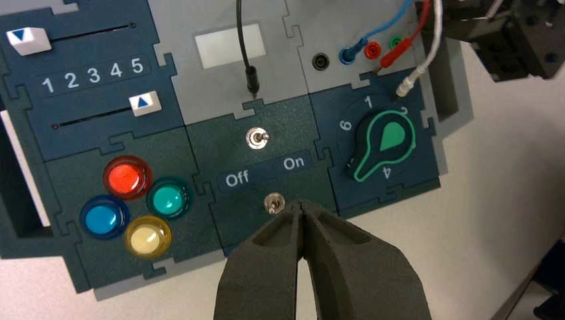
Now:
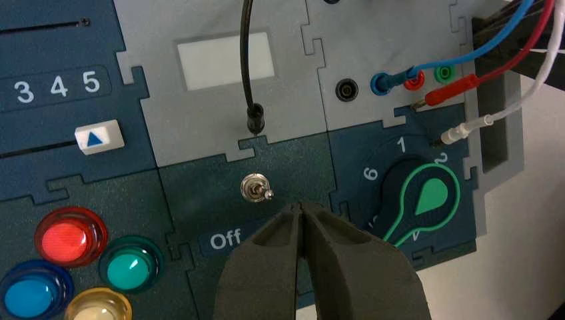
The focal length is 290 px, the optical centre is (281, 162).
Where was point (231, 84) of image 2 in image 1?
[234, 62]
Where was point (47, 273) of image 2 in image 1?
[113, 203]
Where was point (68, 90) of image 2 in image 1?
[122, 72]
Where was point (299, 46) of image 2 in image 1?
[282, 31]
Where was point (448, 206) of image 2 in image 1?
[406, 143]
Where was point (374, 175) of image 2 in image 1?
[349, 126]
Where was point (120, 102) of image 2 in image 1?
[157, 79]
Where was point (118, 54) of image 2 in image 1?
[155, 45]
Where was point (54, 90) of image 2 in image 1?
[113, 72]
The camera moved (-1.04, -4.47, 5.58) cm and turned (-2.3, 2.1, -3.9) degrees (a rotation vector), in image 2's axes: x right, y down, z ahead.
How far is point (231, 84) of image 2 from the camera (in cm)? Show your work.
In image 1: (234, 62)
Lens distortion: small
With the camera's turn undone = (234, 62) rotated by (2.3, -2.1, 3.9) degrees = (230, 45)
Disparity in y = 45 - 84 = -39 px
Pixels from centre = 45 - 162 = -117 px
Depth = (focal length * move down - pixels from centre * move ahead) / disparity = (290 * (-4.47) - (-117) * 5.58) / (-39) = (-1296.3 - (-652.86)) / (-39) = -643.44 / (-39) = 16.5 cm
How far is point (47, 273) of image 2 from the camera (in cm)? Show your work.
In image 1: (113, 203)
Lens distortion: small
With the camera's turn undone = (113, 203) rotated by (2.3, -2.1, 3.9) degrees = (97, 180)
Disparity in y = 180 - 273 = -93 px
Pixels from centre = 180 - 162 = 18 px
Depth = (focal length * move down - pixels from centre * move ahead) / disparity = (290 * (-4.47) - 18 * 5.58) / (-93) = (-1296.3 - 100.44) / (-93) = -1396.74 / (-93) = 15.0 cm
